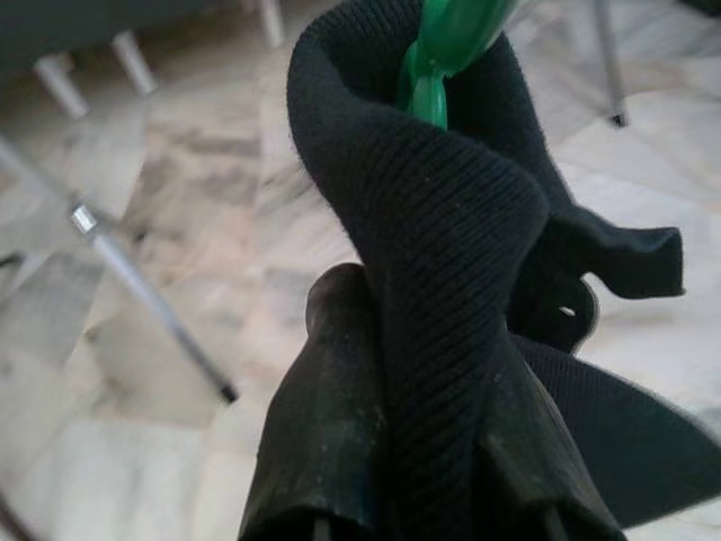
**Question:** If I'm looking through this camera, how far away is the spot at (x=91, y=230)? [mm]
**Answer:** 605 millimeters

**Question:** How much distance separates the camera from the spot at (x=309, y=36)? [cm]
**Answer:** 8.4 centimeters

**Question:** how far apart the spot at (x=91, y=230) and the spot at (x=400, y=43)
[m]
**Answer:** 0.640 meters

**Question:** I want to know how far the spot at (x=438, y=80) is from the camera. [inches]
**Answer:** 3.2 inches

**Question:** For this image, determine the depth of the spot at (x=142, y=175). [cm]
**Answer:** 106.3 centimeters

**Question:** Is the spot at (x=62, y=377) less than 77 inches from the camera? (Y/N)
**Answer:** Y

